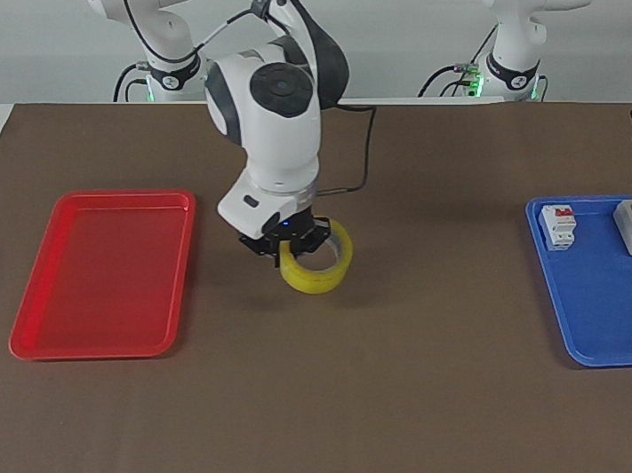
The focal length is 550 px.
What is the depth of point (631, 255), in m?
1.015
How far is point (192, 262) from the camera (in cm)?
98.4
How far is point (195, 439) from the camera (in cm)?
81.9
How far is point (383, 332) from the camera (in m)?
0.924
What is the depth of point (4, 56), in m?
1.849
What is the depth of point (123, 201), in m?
1.055
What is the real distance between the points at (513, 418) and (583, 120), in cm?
69.6
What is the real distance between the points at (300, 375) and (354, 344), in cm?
10.2
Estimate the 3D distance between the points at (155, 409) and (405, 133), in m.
0.731
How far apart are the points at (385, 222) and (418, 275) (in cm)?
12.8
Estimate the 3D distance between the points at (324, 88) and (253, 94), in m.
0.133
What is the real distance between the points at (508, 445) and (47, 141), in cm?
106.9
